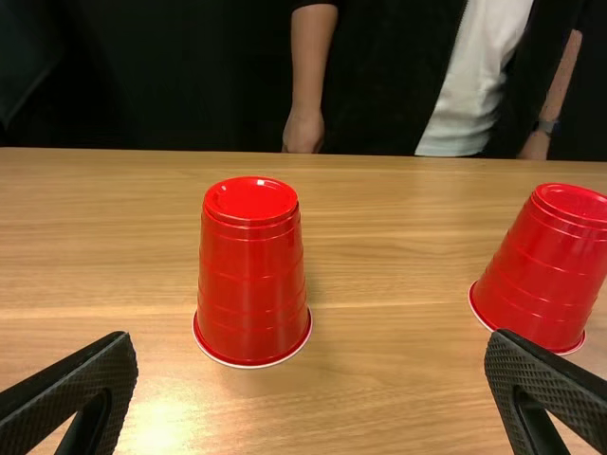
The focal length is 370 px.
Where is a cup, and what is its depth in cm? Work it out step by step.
Position in the image: (251, 318)
Edges: (252, 176), (252, 367)
Apparent span = 367 − 176 = 191 px
Real span ≈ 13.6 cm
Distance from the camera = focal length × real span / apparent span = 370 × 13.6 / 191 = 26.3 cm
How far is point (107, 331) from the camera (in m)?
0.281
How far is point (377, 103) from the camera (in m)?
0.615
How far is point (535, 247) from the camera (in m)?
0.276
